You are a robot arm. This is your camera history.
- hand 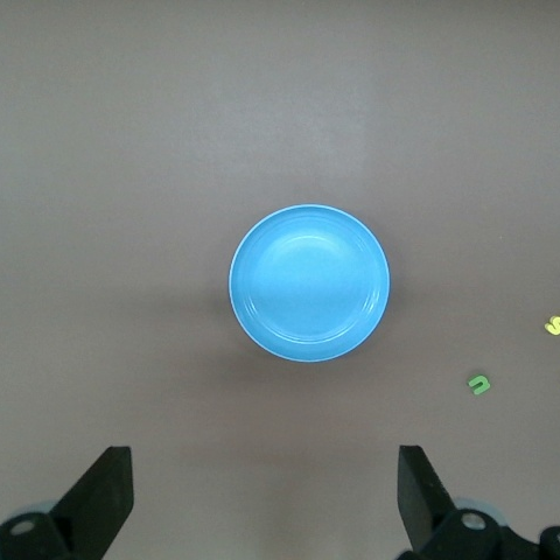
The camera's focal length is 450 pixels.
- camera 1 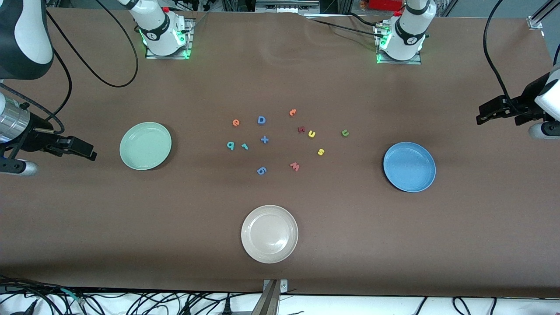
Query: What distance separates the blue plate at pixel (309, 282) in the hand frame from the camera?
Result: 57.6 cm
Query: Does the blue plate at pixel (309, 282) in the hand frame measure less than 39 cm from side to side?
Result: yes
